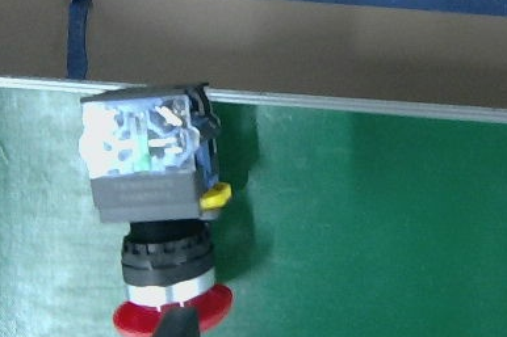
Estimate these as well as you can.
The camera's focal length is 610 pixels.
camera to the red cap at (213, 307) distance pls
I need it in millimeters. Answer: 204
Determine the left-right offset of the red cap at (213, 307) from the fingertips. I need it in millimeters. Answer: left 53
